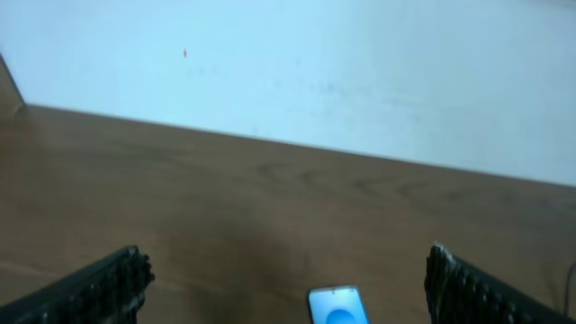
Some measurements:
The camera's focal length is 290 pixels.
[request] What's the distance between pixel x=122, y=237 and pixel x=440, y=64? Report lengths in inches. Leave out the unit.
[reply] 23.7
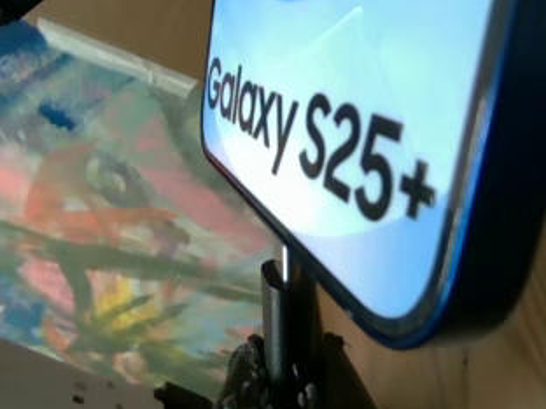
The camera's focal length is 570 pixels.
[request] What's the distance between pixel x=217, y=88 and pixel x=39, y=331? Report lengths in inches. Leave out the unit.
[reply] 52.8
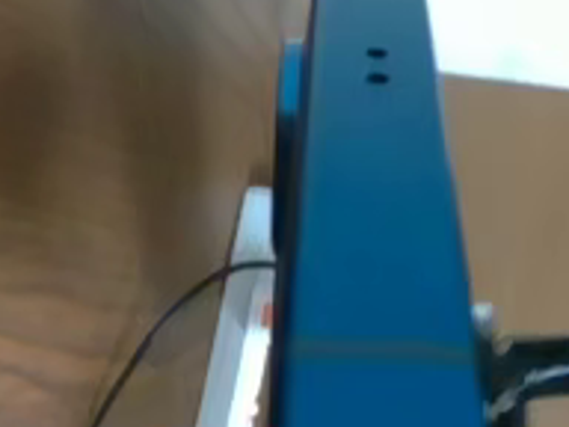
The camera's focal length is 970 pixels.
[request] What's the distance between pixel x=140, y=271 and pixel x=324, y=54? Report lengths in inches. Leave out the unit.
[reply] 18.0
